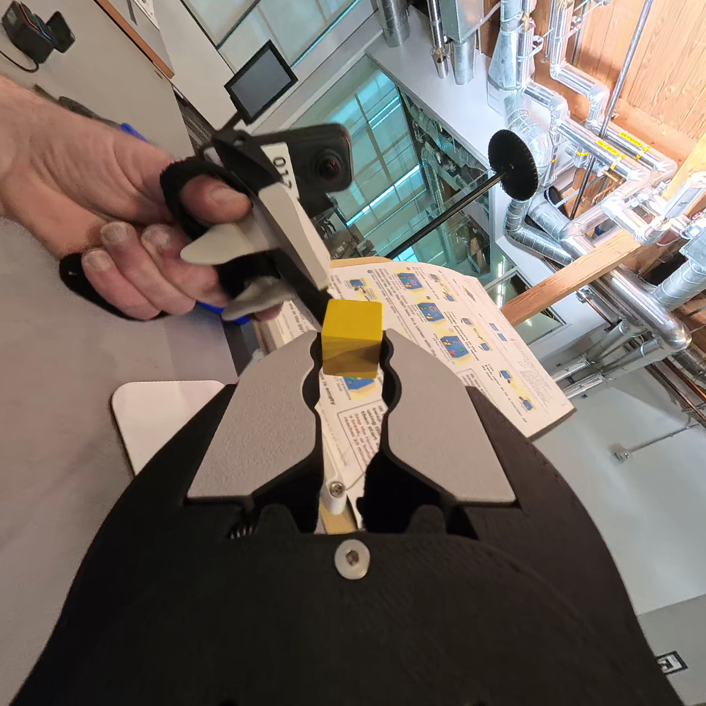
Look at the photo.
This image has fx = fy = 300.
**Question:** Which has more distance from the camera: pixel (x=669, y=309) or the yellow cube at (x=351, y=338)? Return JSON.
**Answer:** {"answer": "pixel (x=669, y=309)"}

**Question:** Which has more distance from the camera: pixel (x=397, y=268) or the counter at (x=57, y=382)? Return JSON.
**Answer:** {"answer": "pixel (x=397, y=268)"}

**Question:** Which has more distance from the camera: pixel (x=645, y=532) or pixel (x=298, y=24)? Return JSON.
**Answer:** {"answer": "pixel (x=298, y=24)"}

